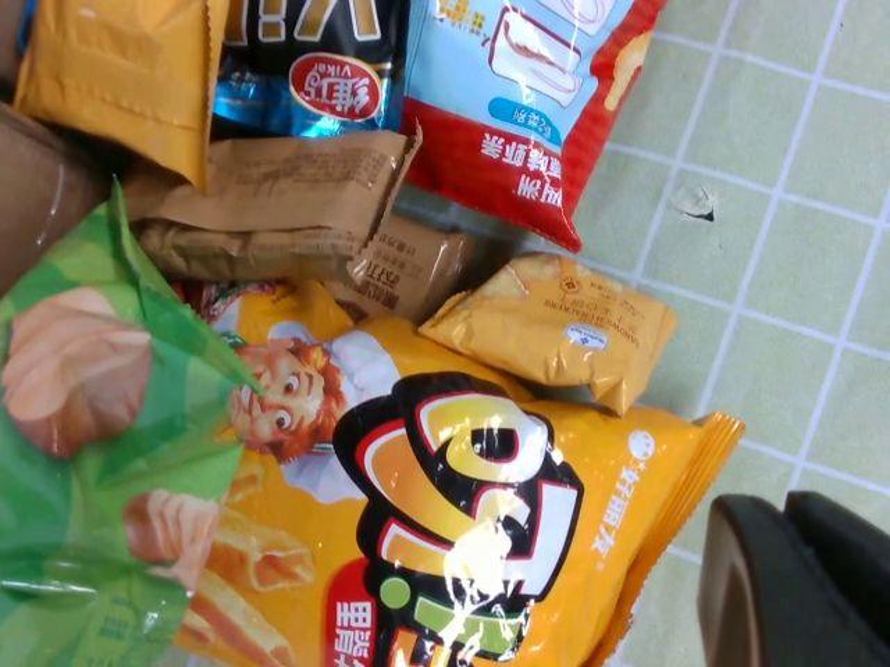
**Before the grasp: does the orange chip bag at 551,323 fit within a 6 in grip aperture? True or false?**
true

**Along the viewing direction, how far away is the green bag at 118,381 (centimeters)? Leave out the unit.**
19.9

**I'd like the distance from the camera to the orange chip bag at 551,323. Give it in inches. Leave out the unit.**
11.7

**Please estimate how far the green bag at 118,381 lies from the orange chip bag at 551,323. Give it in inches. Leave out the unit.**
6.0

